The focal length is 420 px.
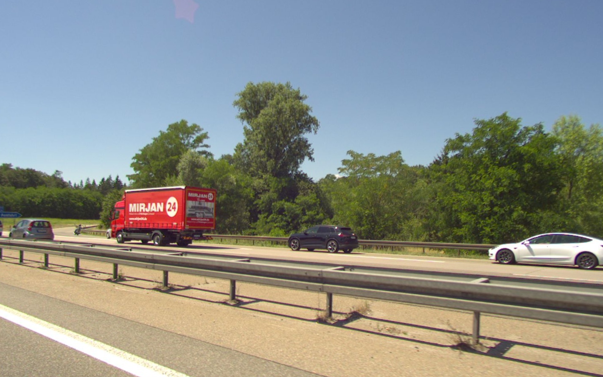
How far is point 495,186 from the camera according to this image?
1024 inches

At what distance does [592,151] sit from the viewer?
25457 mm

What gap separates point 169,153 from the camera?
65.2 meters

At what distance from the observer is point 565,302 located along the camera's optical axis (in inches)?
159

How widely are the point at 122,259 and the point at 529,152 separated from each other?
2374cm

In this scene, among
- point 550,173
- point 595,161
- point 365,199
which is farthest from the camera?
point 365,199

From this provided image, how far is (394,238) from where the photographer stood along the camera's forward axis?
31439 mm

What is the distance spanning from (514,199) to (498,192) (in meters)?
1.02

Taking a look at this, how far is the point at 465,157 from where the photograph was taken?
90.7 feet

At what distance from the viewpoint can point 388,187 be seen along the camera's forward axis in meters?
31.9

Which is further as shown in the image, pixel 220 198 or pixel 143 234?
pixel 143 234

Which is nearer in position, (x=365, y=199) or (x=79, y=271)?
(x=79, y=271)

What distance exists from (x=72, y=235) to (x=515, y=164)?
26386 mm

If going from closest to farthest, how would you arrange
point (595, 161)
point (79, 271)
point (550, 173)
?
point (79, 271) < point (595, 161) < point (550, 173)

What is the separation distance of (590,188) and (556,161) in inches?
161

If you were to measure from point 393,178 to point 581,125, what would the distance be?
11.4m

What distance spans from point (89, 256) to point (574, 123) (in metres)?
27.7

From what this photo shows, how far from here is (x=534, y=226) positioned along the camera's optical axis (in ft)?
82.5

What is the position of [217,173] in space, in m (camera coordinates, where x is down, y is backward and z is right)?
(-1.61, -44.76, -9.04)

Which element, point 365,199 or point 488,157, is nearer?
point 488,157

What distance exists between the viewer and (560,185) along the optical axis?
26324 mm

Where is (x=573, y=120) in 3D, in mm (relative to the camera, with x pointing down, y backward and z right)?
(-3921, -26782, 16280)

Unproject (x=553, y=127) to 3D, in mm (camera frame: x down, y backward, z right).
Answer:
(-3549, -26973, 15220)
